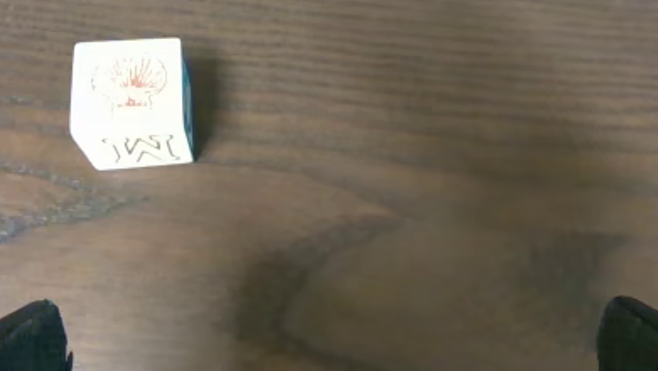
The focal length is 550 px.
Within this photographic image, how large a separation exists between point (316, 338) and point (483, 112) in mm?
96

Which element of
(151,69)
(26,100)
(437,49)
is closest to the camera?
(151,69)

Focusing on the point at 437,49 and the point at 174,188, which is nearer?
the point at 174,188

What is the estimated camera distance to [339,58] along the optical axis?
19.4cm

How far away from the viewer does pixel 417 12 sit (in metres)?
0.205

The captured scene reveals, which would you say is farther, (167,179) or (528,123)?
(528,123)

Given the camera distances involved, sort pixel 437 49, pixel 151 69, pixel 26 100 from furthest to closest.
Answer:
pixel 437 49 → pixel 26 100 → pixel 151 69

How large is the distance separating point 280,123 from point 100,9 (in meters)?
0.078

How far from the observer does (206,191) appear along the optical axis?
0.173m

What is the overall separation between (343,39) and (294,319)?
0.326 ft

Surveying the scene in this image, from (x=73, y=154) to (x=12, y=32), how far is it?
2.05 inches

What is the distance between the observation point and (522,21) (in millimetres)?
209

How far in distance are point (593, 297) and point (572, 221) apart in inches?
0.97

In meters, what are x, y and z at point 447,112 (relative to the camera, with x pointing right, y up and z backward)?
(0.042, 0.026, -0.192)

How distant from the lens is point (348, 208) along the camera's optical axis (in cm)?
17.6

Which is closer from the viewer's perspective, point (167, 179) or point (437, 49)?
point (167, 179)

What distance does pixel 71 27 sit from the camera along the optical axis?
186 mm

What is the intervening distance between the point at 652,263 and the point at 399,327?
0.088m

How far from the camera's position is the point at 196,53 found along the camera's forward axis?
188 mm

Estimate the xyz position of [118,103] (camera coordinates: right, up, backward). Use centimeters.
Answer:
(-5.8, 2.3, -14.9)

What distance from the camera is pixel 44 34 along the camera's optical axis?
7.23 inches

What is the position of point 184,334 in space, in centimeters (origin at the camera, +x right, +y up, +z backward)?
(-4.1, -4.2, -15.8)

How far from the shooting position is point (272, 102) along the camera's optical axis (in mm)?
185
